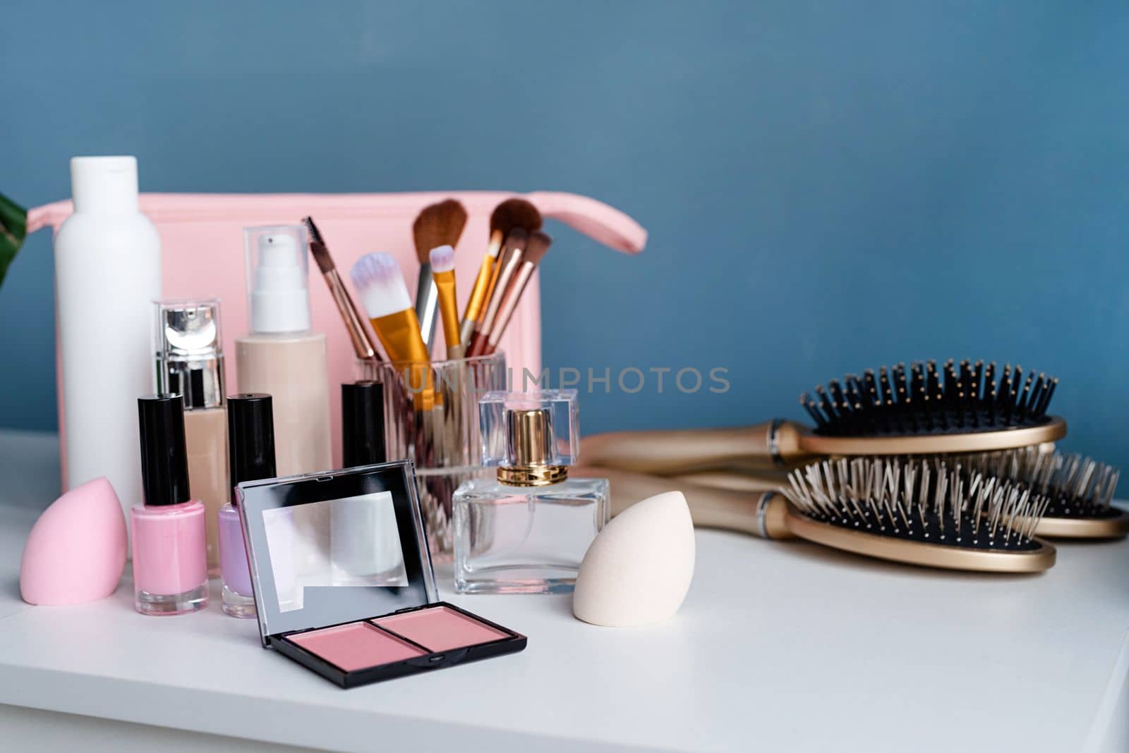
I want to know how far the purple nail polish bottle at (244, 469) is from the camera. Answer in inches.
23.1

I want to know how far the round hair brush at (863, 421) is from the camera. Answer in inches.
26.5

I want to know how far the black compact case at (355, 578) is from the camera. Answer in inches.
23.3

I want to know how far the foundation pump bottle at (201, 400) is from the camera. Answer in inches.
24.9

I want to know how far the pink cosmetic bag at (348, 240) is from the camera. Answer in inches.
28.7

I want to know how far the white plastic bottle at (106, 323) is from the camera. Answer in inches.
26.0

